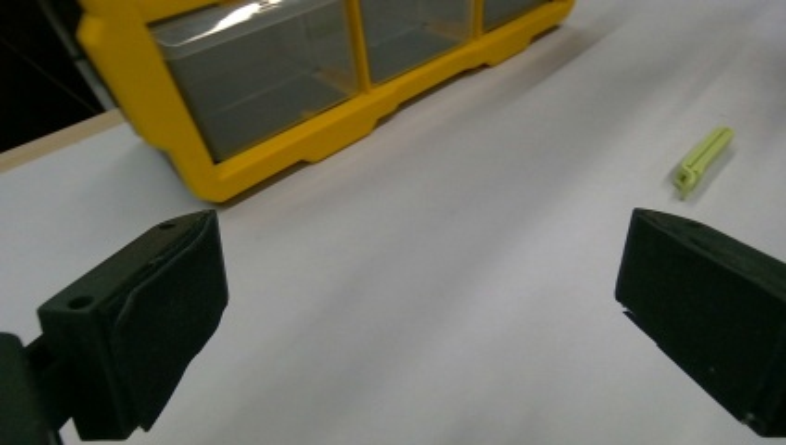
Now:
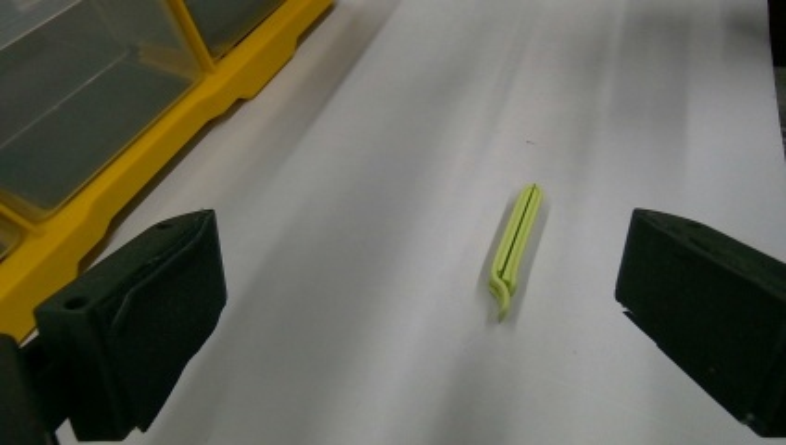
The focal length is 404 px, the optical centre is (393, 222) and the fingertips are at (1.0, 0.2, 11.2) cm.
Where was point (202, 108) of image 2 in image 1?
[465, 58]
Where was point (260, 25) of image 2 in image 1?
[511, 22]
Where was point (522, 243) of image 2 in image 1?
[712, 153]
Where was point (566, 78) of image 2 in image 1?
[766, 83]
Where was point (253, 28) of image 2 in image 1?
[506, 22]
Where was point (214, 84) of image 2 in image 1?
[476, 46]
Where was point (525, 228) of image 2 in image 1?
[716, 147]
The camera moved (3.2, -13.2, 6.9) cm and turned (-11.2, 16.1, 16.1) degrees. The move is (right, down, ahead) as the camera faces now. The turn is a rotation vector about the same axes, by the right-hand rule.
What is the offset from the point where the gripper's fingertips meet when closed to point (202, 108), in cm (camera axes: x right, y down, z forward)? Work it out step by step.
In image 1: (465, 58)
Lens distortion: small
Corrected for the turn = (465, 58) rotated by (11.2, -16.1, -16.1) degrees = (287, -43)
Disparity in y = -43 - 108 = -151 px
Pixels from centre = -43 - 222 = -265 px
Depth = (focal length × move down - pixels from centre × move ahead) / disparity = (404 × (-13.2) - (-265) × 6.9) / (-151) = (-5332.8 - (-1828.5)) / (-151) = -3504.3 / (-151) = 23.2 cm
Right of the camera = (x - centre x) × depth / focal length = (202 - 393) × 23.2 / 404 = -11.0 cm
Down from the camera = (y - centre y) × depth / focal length = (108 - 222) × 23.2 / 404 = -6.5 cm
From the fingertips = (right, down, depth) - fingertips = (-11.0, -6.5, 23.2) - (1.0, 0.2, 11.2) = (-12.0, -6.7, 12.0) cm
Between the fingers? no
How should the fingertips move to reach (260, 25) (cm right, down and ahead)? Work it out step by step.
In image 1: (511, 22)
Lens distortion: small
Corrected for the turn = (511, 22) rotated by (11.2, -16.1, -16.1) degrees = (325, -94)
Disparity in y = -94 - 25 = -119 px
Pixels from centre = -94 - 222 = -316 px
Depth = (focal length × move down - pixels from centre × move ahead) / disparity = (404 × (-13.2) - (-316) × 6.9) / (-119) = (-5332.8 - (-2180.4)) / (-119) = -3152.4 / (-119) = 26.5 cm
Right of the camera ≈ -8.8 cm
Down from the camera ≈ -13.1 cm
From the fingertips = (right, down, depth) - fingertips = (-8.8, -13.1, 26.5) - (1.0, 0.2, 11.2) = (-9.8, -13.3, 15.3) cm
Between the fingers? no
